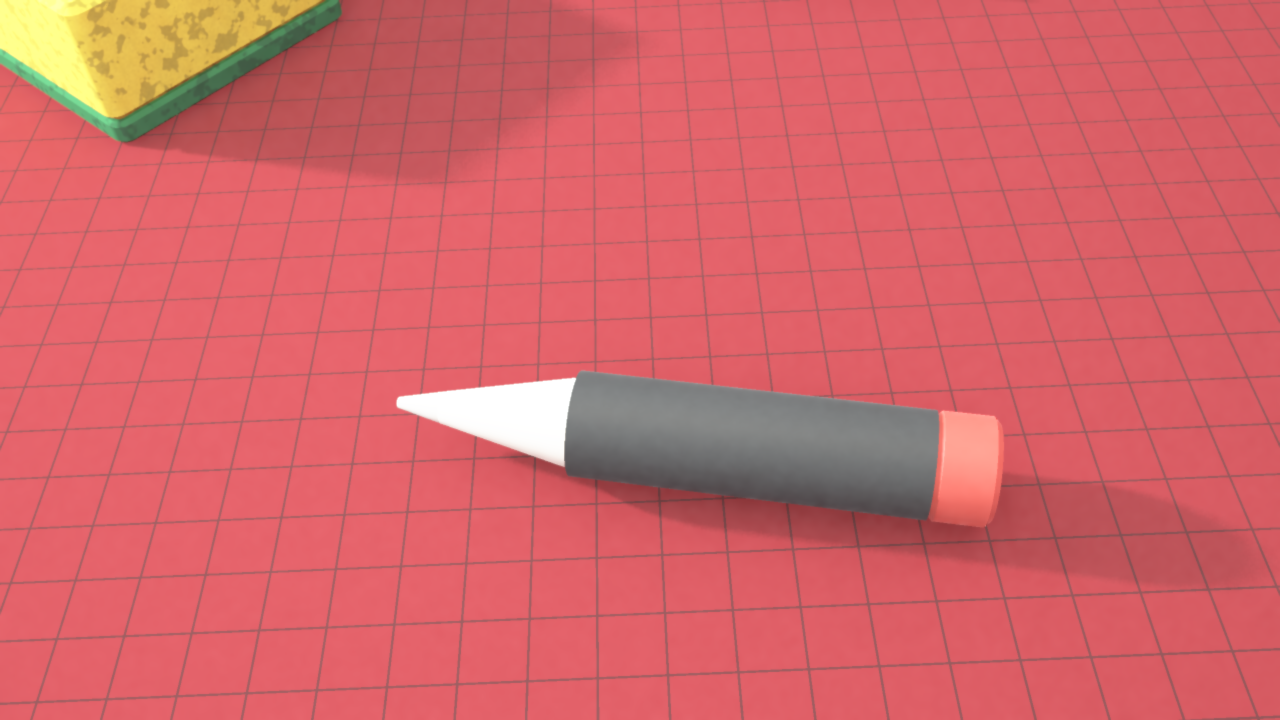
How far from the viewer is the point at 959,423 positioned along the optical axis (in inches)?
7.89

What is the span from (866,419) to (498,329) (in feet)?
0.260

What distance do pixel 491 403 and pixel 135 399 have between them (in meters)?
0.074

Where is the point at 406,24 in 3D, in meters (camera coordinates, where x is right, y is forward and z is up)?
(-0.060, 0.316, 0.086)

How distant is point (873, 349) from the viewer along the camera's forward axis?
236mm

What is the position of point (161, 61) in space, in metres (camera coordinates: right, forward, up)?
(-0.110, 0.282, 0.069)

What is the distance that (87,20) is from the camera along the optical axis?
26.3cm

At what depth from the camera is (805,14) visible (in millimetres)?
312

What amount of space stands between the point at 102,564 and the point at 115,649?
1.8cm

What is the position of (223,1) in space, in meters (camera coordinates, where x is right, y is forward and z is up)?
(-0.098, 0.287, 0.084)

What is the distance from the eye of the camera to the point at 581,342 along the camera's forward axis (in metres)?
0.240

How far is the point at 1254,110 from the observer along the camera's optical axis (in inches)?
11.05

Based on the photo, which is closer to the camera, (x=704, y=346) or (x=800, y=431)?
(x=800, y=431)

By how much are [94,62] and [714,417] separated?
16.6 centimetres

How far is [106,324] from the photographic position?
0.248 m

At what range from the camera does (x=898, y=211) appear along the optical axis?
0.860 ft

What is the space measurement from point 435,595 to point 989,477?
9.2cm

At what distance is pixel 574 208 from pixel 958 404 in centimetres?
9.3

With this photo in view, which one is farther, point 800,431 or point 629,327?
point 629,327

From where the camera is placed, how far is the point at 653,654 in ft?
0.640

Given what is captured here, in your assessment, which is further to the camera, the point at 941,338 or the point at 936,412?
the point at 941,338
